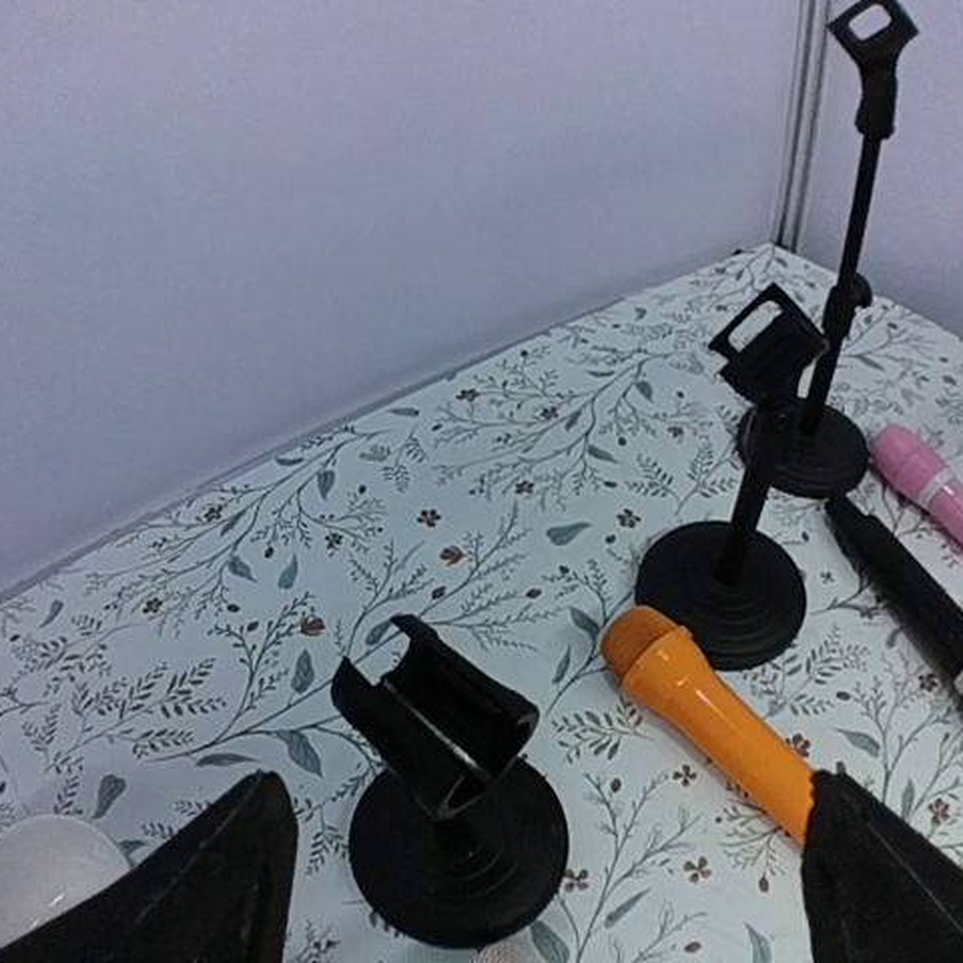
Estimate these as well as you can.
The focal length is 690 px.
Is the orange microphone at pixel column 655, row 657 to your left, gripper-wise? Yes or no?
No.
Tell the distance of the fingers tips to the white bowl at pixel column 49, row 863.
32.9 centimeters.
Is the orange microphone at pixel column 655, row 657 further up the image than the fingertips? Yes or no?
Yes.
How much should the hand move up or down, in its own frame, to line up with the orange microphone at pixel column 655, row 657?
Down: 15.2 centimeters.
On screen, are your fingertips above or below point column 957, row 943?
Above.
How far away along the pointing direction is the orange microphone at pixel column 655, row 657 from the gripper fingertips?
21.3 centimeters.
